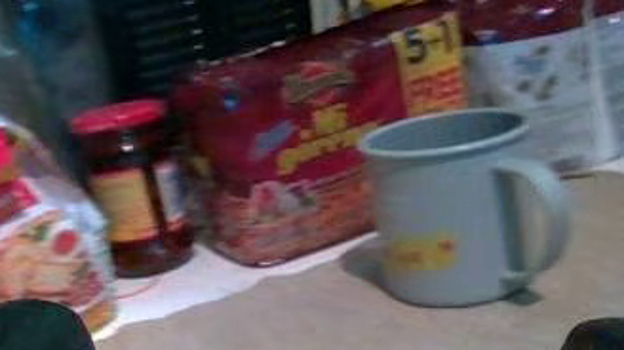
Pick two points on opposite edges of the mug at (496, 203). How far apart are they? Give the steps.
True span ≈ 9.0 cm
Opposite edges: (378, 220), (568, 193)
Apparent span = sqrt((568 - 378)^2 + (220 - 193)^2) = 192 px
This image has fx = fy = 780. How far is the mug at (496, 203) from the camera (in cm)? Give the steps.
Distance from the camera = focal length * true span / apparent span = 780 * 9.0 / 192 = 36.6 cm
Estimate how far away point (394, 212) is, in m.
0.38
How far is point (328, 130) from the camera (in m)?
0.47
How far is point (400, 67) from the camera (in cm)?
48.4
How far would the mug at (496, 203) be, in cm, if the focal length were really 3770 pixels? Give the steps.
Distance from the camera = focal length * true span / apparent span = 3770 * 9.0 / 192 = 176.7 cm
